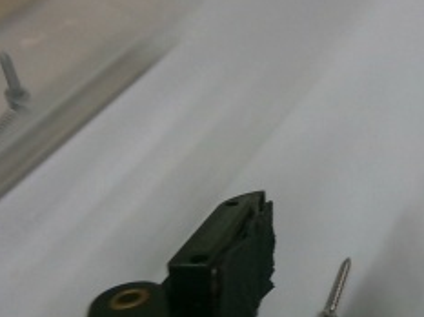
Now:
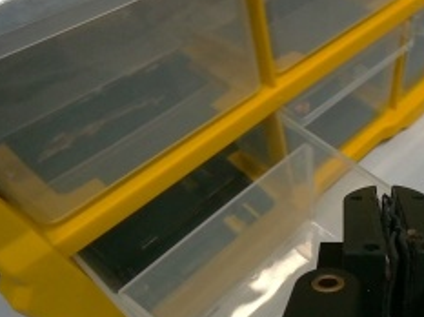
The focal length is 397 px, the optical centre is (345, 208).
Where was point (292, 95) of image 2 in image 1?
out of view
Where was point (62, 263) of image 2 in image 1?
out of view
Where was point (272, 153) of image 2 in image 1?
out of view
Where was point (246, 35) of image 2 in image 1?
out of view
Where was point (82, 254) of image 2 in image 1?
out of view
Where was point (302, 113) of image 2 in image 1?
out of view
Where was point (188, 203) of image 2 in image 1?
out of view
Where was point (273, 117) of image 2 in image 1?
out of view
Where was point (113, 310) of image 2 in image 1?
out of view
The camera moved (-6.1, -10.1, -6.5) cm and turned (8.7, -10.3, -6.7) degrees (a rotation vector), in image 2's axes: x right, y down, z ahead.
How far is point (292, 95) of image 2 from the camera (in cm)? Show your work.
Same point in image 1: out of view, so can't triangulate
Estimated depth ≈ 21.2 cm
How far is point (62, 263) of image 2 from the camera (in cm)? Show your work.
Same point in image 1: out of view, so can't triangulate
Estimated depth ≈ 15.0 cm
